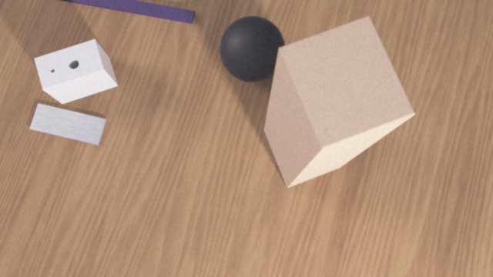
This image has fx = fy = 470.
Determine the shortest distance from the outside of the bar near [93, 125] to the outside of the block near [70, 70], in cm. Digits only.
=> 0.6
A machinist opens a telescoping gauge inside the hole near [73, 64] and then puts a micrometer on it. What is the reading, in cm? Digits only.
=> 1.0
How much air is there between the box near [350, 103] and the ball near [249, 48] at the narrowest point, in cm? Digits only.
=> 4.2
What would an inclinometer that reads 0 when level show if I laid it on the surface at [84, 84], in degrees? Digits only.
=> 90
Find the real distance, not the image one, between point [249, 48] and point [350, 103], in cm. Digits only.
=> 19.5
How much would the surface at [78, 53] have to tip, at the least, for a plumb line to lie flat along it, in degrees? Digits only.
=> 90
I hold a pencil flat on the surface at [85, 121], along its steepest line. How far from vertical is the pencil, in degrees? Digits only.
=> 90
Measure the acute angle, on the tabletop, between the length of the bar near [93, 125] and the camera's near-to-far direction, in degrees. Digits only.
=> 78
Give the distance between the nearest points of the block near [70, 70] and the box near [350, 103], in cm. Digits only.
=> 16.3
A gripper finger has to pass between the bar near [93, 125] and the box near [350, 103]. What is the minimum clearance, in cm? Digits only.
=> 16.6
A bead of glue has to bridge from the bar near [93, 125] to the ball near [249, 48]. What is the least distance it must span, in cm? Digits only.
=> 13.5
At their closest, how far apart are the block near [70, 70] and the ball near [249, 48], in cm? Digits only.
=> 11.3
